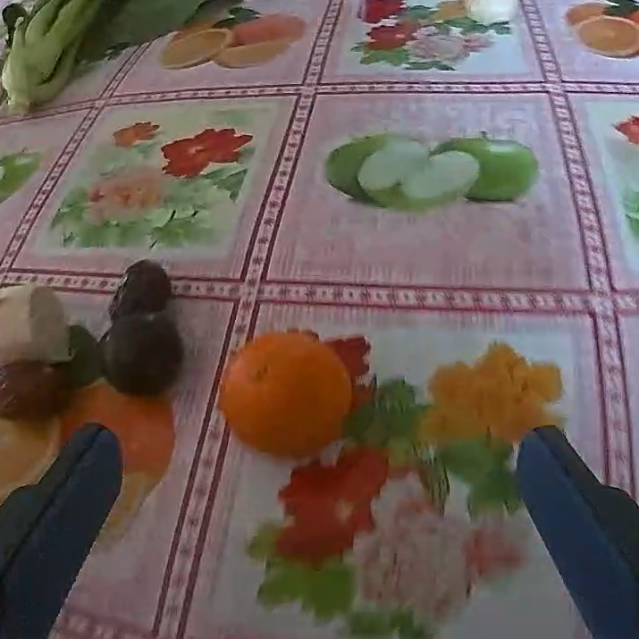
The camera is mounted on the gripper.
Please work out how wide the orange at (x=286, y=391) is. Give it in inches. 1.4 inches
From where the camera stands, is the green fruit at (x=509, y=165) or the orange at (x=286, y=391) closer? the orange
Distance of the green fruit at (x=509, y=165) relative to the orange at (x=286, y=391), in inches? 5.3 inches
